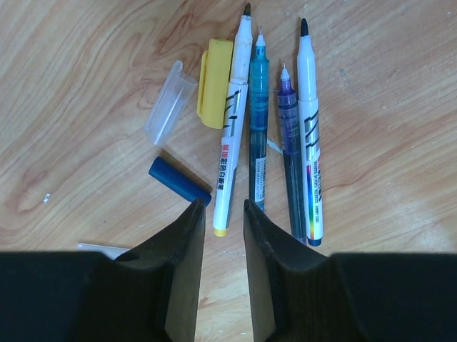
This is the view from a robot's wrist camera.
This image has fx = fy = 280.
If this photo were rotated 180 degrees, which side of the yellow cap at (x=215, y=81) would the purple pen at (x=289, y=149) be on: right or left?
left
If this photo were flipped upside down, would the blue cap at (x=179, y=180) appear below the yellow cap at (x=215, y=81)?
no
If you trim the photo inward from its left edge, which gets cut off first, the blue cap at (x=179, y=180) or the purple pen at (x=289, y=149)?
the blue cap
